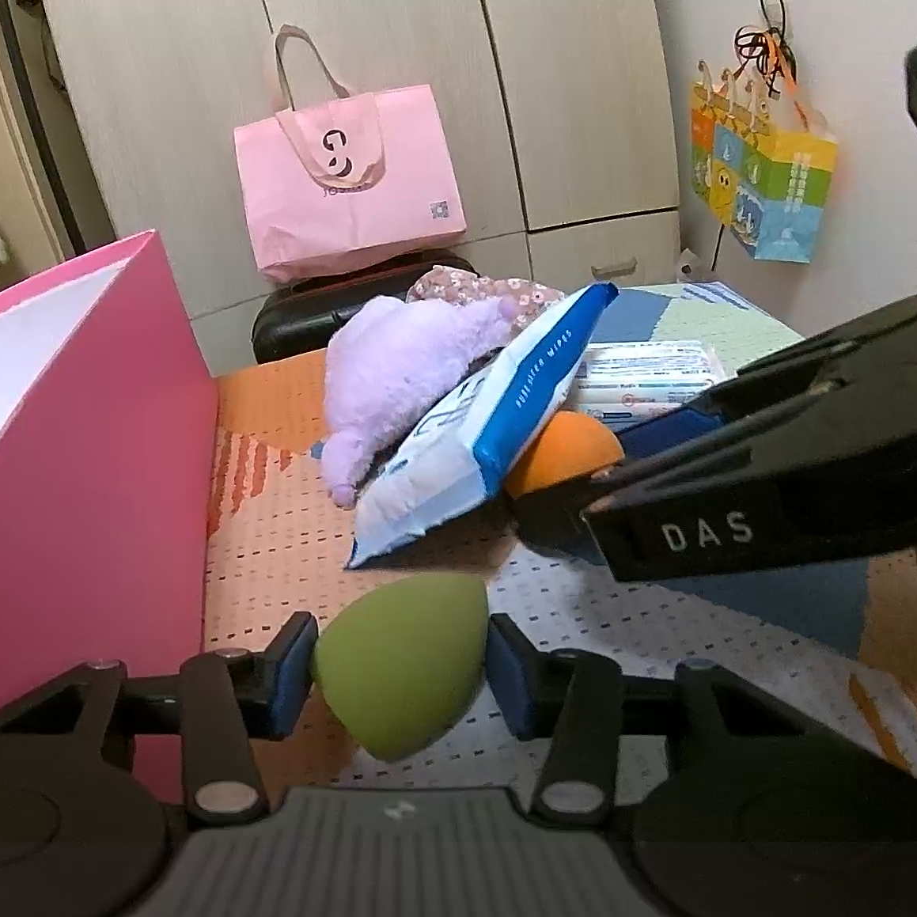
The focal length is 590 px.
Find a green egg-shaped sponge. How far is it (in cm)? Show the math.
Pixel: (393, 661)
Endpoints: (331, 712), (488, 611)
Apparent span = √((488 - 331)² + (712 - 611)²) = 187 px
Physical span ≈ 4.4 cm
Distance from the camera = focal length × physical span / apparent span = 590 × 4.4 / 187 = 13.9 cm
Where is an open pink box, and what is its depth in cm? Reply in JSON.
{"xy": [73, 475], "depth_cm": 13.2}
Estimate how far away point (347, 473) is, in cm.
23.7
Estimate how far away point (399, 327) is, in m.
0.241
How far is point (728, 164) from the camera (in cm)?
65.7
